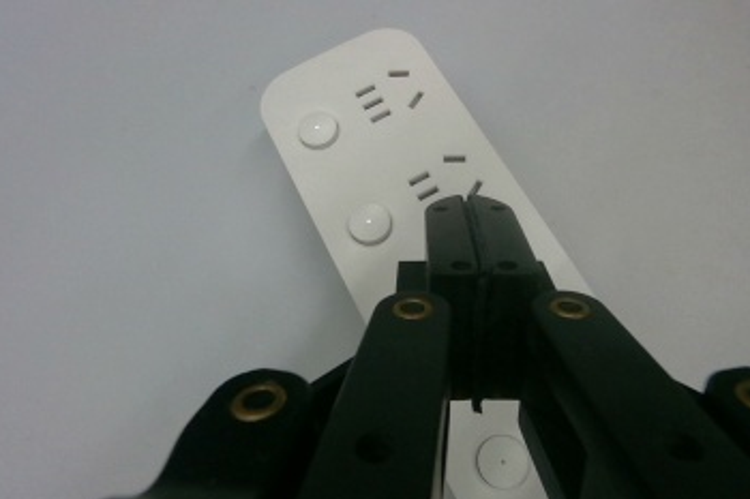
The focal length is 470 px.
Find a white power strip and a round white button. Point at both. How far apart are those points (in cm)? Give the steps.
White power strip: pixel (378, 135), depth ~ 16.6 cm
Round white button: pixel (371, 219), depth ~ 15.4 cm
Gap in the image plane ~ 3.1 cm
Depth gap = 16.6 - 15.4 = 1.2 cm
Straight-line distance = sqrt(gap in the image plane**2 + depth gap**2) = sqrt(3.1**2 + 1.2**2) = 3.3 cm
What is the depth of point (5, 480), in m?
0.164
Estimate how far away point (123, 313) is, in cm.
18.2
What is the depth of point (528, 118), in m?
0.200
